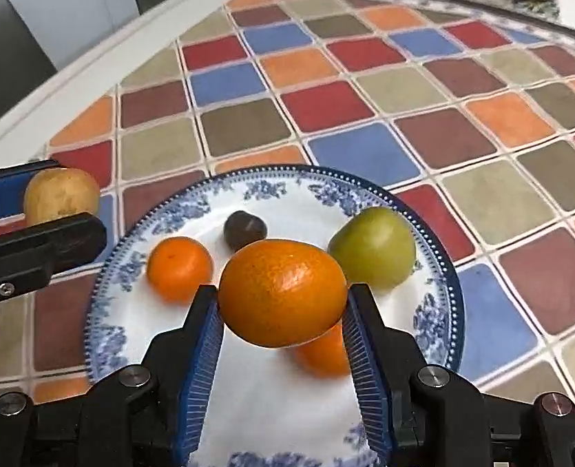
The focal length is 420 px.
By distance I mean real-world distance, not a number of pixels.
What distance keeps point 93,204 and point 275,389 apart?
13.4 cm

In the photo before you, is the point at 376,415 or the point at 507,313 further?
the point at 507,313

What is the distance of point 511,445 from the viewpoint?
2.62 inches

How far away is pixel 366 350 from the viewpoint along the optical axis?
94mm

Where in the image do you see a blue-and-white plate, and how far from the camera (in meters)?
(277, 425), 0.203 meters

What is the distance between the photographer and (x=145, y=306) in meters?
0.247

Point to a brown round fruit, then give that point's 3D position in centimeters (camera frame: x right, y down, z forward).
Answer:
[61,193], at (-7.8, -1.2, 13.1)

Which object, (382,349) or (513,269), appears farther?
(513,269)

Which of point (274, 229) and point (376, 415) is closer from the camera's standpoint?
point (376, 415)

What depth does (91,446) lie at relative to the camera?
6.1 cm

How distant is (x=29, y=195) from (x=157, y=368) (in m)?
0.088

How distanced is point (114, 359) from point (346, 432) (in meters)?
0.132

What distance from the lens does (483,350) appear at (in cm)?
21.9

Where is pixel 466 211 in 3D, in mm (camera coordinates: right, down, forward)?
(125, -13, 279)

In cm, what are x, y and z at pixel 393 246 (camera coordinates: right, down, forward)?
(5.5, 0.7, 21.6)

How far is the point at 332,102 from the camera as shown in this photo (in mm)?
366

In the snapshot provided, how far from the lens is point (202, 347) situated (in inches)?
3.80

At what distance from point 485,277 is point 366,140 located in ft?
0.483

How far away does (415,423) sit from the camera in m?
0.073

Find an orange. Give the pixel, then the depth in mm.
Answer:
[284, 294], 112 mm

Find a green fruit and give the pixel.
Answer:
(373, 246)

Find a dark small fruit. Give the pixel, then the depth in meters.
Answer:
[244,229], 0.259 meters
